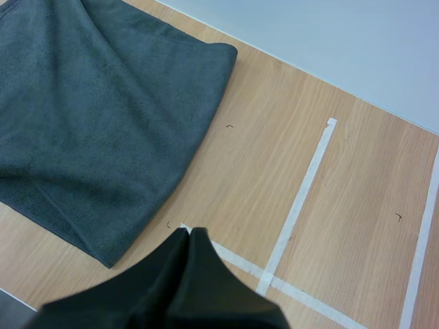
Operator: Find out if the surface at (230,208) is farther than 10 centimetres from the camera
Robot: Yes
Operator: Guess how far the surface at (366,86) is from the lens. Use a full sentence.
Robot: The range from the camera to the surface at (366,86) is 41.2 centimetres.
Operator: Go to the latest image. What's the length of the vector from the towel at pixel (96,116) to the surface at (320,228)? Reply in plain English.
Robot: Straight-line distance, the towel at pixel (96,116) to the surface at (320,228): 32.6 centimetres.
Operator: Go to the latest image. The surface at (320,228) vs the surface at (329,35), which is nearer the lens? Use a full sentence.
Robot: Between the surface at (320,228) and the surface at (329,35), the one closer to the camera is the surface at (320,228).
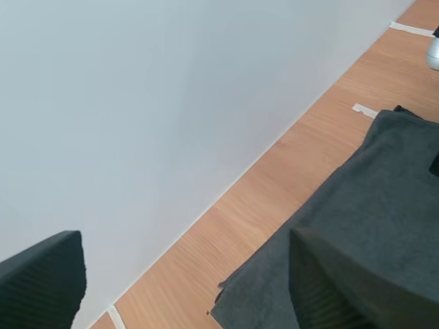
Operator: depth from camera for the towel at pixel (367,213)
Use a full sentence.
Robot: Measured from the camera, the towel at pixel (367,213) is 42.5 centimetres away.
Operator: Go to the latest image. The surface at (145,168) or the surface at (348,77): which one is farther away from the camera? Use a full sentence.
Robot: Depth comparison of the surface at (145,168) and the surface at (348,77): the farther is the surface at (348,77).
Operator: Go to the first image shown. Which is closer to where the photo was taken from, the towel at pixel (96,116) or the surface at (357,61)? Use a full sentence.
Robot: Of the towel at pixel (96,116) and the surface at (357,61), the one in front from the camera's view is the towel at pixel (96,116).
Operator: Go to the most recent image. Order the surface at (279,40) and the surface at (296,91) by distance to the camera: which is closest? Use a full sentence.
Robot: For the surface at (279,40) versus the surface at (296,91), closer to the camera is the surface at (279,40).
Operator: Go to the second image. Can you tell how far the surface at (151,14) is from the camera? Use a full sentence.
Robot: The distance from the camera to the surface at (151,14) is 33.8 centimetres.
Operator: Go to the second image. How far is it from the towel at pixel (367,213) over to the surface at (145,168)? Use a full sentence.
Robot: Going straight from the towel at pixel (367,213) to the surface at (145,168) covers 26.5 centimetres.
